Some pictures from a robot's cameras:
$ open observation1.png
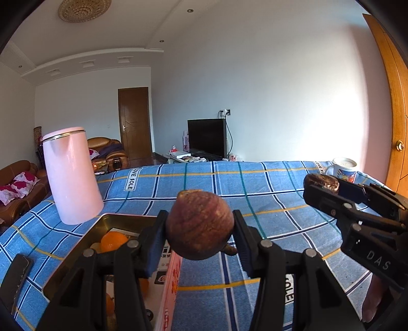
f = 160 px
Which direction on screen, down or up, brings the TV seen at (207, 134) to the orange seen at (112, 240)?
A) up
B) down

B

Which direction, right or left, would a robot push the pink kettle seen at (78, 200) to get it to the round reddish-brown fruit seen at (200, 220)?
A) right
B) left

A

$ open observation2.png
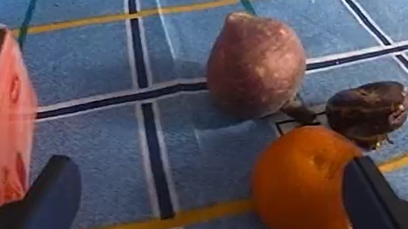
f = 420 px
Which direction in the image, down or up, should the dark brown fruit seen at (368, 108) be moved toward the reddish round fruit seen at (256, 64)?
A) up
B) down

A

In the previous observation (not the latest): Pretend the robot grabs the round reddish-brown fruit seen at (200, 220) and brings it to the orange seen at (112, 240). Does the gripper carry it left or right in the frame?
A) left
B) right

A

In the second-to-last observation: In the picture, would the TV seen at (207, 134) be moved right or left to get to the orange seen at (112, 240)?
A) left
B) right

A

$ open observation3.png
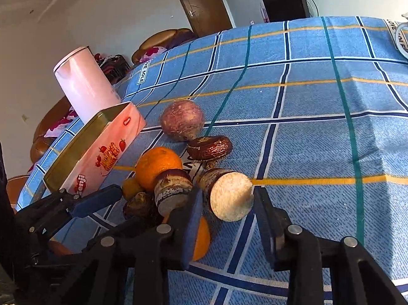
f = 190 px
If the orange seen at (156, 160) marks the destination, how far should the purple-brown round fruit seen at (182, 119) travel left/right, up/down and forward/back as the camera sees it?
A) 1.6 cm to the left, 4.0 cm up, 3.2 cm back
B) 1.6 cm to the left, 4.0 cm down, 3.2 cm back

B

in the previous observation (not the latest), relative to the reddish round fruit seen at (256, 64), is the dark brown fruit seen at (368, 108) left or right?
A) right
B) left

A

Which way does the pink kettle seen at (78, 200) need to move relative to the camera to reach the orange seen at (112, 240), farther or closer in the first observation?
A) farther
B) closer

B

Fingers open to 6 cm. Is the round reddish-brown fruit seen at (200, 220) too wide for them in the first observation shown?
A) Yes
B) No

B

